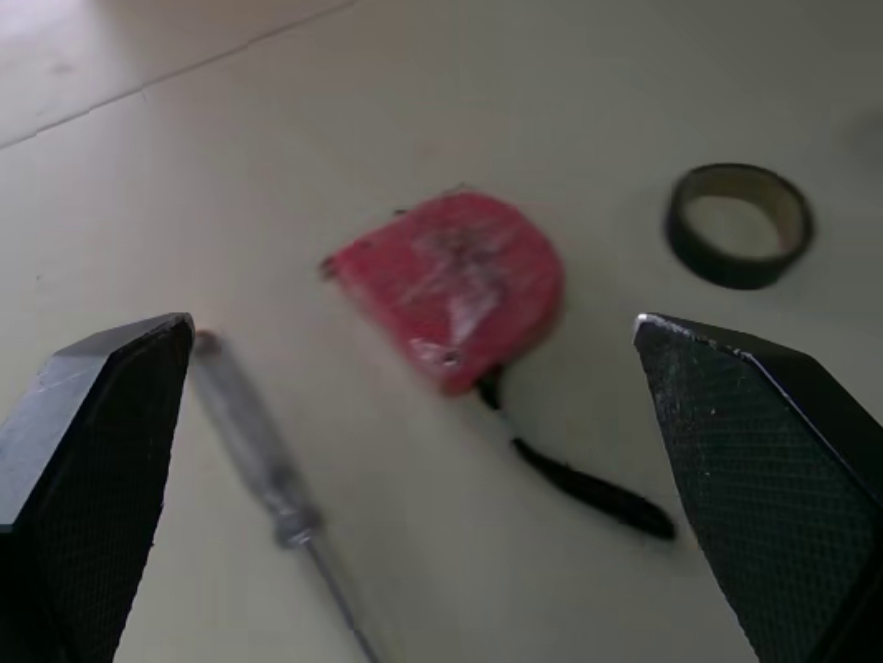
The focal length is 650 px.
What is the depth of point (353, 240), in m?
0.219
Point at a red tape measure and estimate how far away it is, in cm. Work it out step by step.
Pixel: (450, 283)
Edge pixels: (397, 217), (525, 348)
Apparent size = sqrt((525 - 397)^2 + (348 - 217)^2) = 183 px
Real size ≈ 5.6 cm
Depth = focal length * real size / apparent size = 650 * 5.6 / 183 = 19.9 cm
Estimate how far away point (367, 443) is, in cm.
18.0
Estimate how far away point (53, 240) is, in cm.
23.8
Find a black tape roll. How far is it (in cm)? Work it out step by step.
Pixel: (738, 224)
Edge pixels: (687, 173), (784, 270)
Apparent size = sqrt((784 - 687)^2 + (270 - 173)^2) = 137 px
Real size ≈ 4.3 cm
Depth = focal length * real size / apparent size = 650 * 4.3 / 137 = 20.4 cm
